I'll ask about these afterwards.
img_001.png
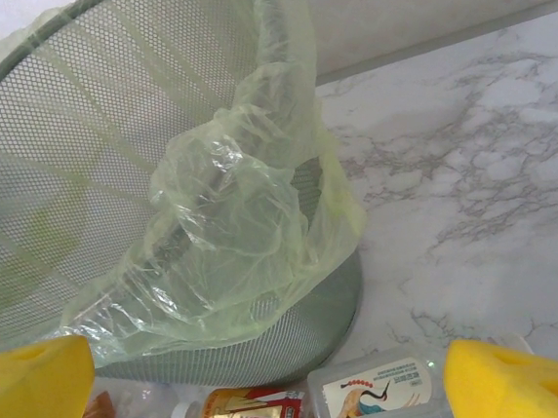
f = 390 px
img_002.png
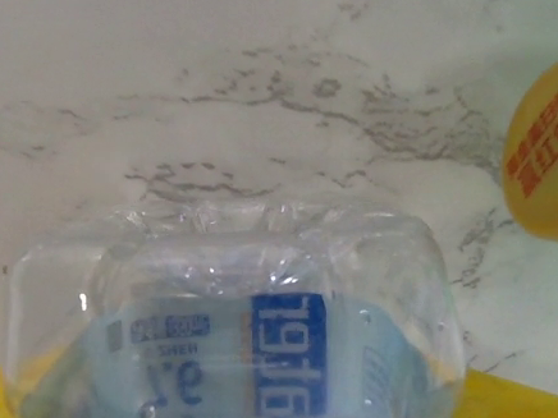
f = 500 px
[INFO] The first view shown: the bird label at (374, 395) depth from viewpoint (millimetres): 280
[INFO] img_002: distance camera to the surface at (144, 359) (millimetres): 59
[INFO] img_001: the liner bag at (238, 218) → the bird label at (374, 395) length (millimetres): 217
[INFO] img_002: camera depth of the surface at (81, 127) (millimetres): 104
